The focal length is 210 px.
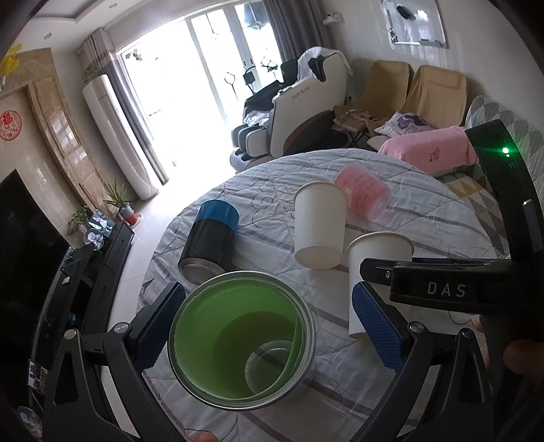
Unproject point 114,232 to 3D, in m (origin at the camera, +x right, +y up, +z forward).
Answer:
(-1.370, -0.078, 1.517)

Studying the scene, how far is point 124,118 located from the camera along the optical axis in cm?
179.3

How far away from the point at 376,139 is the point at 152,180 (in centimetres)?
240.6

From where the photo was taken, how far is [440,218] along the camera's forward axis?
222mm

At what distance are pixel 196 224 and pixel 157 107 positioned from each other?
3190 millimetres

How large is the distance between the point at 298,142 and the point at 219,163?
1105 mm

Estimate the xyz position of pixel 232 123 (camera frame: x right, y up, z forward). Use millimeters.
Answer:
(-460, 1333, 2530)

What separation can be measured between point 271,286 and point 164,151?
3.08m

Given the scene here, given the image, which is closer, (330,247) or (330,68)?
(330,247)

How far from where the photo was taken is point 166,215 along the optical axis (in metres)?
1.87

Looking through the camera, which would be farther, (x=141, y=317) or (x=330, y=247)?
(x=330, y=247)

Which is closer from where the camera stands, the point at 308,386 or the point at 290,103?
the point at 308,386

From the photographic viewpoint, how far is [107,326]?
103.4 cm

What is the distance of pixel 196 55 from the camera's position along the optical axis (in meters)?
1.87

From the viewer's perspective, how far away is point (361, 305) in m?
0.10

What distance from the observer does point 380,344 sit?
2.79 inches

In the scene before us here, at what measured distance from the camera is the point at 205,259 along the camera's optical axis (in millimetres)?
223

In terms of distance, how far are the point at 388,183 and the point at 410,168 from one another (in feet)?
0.27

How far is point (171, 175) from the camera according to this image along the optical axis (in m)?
2.63

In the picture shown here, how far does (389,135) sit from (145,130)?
101.88 inches

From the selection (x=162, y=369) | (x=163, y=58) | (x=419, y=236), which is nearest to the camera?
(x=162, y=369)

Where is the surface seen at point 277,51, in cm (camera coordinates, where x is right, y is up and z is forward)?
(13.0, 212.3, 192.2)

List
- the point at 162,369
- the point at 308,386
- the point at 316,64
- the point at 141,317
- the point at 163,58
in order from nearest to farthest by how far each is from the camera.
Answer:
the point at 141,317 < the point at 308,386 < the point at 162,369 < the point at 316,64 < the point at 163,58
